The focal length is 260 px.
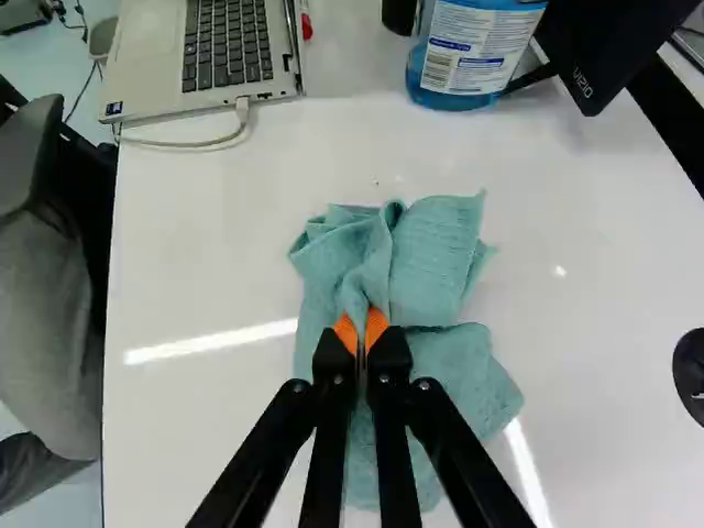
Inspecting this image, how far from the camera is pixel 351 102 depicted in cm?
29.9

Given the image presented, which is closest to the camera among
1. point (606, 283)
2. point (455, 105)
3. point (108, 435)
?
point (108, 435)

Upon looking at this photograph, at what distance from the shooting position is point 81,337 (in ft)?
1.384

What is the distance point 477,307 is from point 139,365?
0.281m

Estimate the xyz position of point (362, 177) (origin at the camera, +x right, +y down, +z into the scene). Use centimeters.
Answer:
(0.0, -9.7, 26.8)

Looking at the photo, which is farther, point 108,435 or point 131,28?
point 131,28

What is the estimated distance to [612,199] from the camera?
26.2 cm

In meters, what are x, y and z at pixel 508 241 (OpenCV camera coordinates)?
(0.138, -0.030, 0.247)

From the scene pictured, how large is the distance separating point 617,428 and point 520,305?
115 millimetres

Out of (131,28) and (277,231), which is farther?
(131,28)

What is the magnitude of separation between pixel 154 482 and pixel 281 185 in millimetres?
259

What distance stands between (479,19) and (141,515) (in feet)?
1.491

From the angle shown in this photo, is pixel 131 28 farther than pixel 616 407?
Yes

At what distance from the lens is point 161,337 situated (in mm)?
213

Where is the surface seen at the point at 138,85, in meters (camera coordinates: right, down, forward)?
(-0.248, -0.208, 0.283)

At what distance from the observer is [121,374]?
7.98 inches

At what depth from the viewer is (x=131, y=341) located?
0.211 m

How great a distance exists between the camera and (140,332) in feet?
0.700

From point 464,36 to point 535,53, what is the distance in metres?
0.178

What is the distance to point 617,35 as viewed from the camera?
0.656ft

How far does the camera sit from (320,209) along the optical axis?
0.838 ft

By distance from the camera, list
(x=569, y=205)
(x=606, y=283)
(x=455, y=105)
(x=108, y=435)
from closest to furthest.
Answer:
(x=108, y=435)
(x=606, y=283)
(x=569, y=205)
(x=455, y=105)

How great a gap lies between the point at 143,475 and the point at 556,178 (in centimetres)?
44.0
